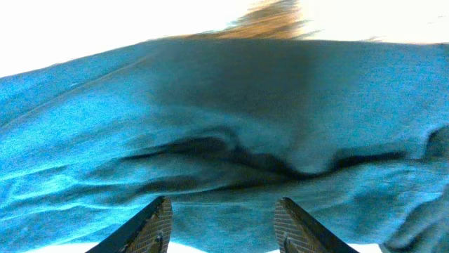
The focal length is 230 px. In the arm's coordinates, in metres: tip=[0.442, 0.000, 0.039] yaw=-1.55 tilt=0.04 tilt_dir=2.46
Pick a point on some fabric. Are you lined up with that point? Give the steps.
Fabric: pixel (225, 125)
Where the gripper would land: (224, 150)
Error right in the picture ~ 0.000 m
Error up in the picture ~ 0.018 m
Picture right, in the arm's axes = (cos(yaw), sin(yaw)) = (cos(-1.55), sin(-1.55)) = (0.021, -1.000)
Picture up, in the arm's axes = (-sin(yaw), cos(yaw)) = (1.000, 0.021)
Move = error right * picture right + error up * picture up = 0.000 * (0.021, -1.000) + 0.018 * (1.000, 0.021) = (0.018, 0.000) m
Target = tip + move = (0.442, 0.000) + (0.018, 0.000) = (0.460, 0.000) m
Length of the move = sqrt(0.018**2 + 0.000**2) = 0.018 m
Lined up (within 0.02 m)? 0.018 < 0.02, so yes
